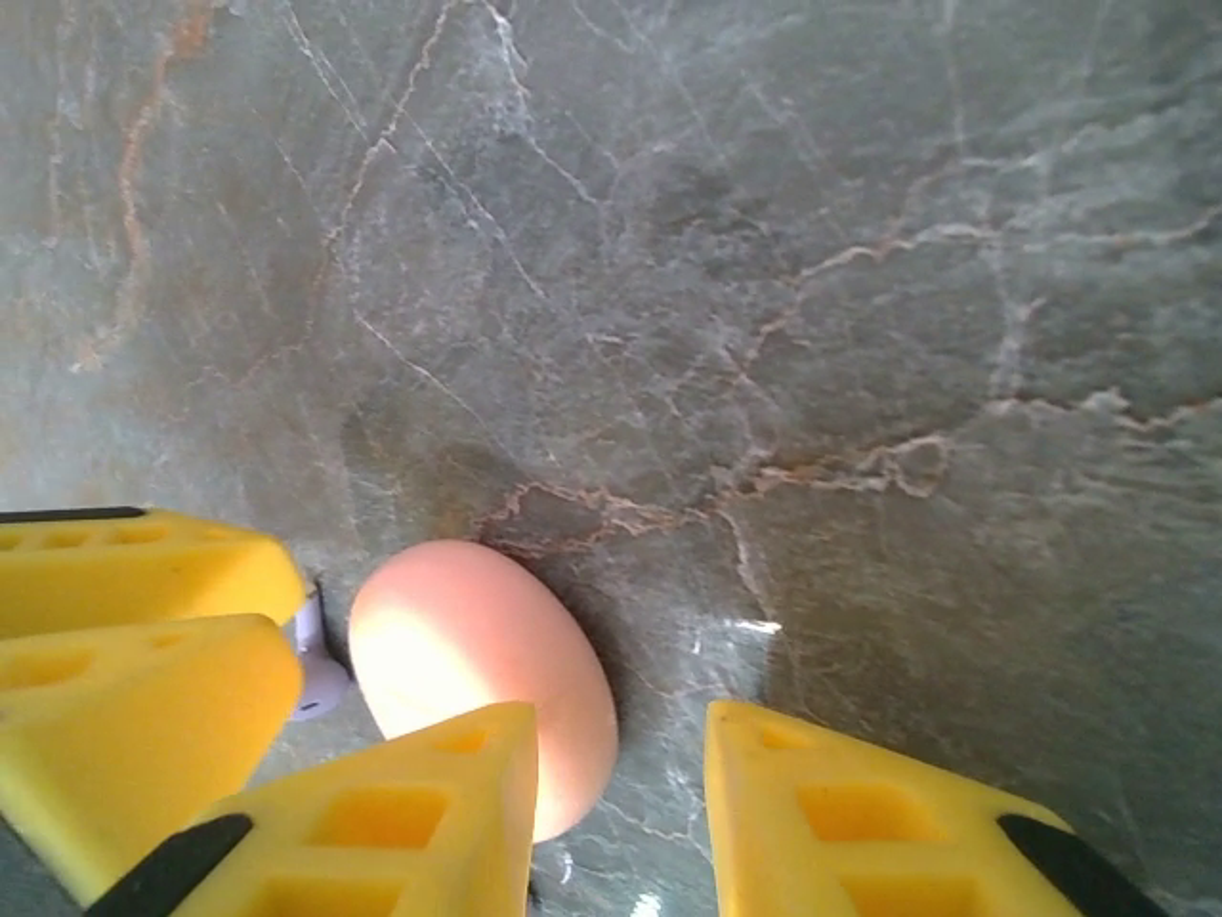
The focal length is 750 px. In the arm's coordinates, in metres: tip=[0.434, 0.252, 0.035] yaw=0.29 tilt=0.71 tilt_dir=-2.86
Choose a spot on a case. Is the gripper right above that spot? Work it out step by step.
Case: at (466, 650)
Where the gripper would land: (685, 676)
Offset right in the picture ≈ -0.023 m
Offset up in the picture ≈ 0.005 m
Picture right, in the arm's axes = (cos(yaw), sin(yaw)) = (cos(0.29), sin(0.29)) = (0.958, 0.286)
Picture up, in the arm's axes = (-sin(yaw), cos(yaw)) = (-0.286, 0.958)
Move = offset right × picture right + offset up × picture up = -0.023 × (0.958, 0.286) + 0.005 × (-0.286, 0.958) = (-0.023, -0.002) m
New position = tip + move = (0.434, 0.252) + (-0.023, -0.002) = (0.411, 0.250) m
Length of the move = √((-0.023)² + (-0.002)²) = 0.023 m
Lined up (within 0.02 m)? 0.023 ≥ 0.02, so no
